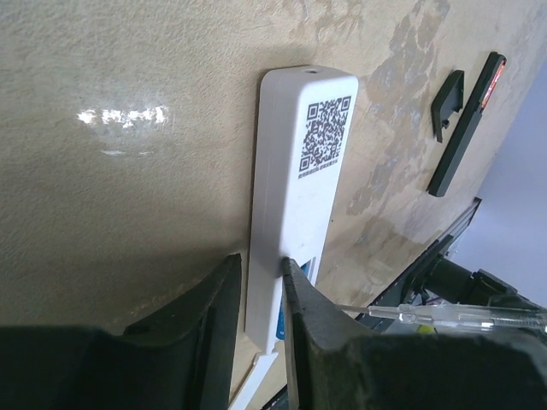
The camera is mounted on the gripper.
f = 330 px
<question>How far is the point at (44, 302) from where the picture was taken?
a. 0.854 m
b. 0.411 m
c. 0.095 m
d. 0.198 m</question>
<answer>c.</answer>
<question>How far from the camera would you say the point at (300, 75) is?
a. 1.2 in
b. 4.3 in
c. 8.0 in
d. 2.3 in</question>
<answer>b.</answer>
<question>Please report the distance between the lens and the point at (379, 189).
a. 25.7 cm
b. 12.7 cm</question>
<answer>a.</answer>
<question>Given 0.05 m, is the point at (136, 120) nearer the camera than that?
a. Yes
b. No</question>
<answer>b.</answer>
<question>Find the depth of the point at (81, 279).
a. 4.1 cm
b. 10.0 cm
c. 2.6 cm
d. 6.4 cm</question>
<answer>b.</answer>
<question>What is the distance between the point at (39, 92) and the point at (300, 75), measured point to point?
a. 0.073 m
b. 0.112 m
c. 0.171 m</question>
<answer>a.</answer>
